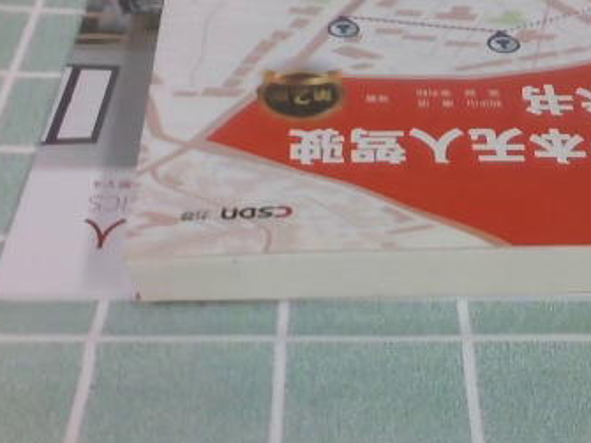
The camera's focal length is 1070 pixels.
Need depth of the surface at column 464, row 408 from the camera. ~0.271 meters
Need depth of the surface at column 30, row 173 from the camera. ~0.355 meters
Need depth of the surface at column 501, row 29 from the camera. ~0.365 meters
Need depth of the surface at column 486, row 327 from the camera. ~0.290 meters
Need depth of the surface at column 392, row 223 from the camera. ~0.296 meters
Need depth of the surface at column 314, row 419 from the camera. ~0.274 meters
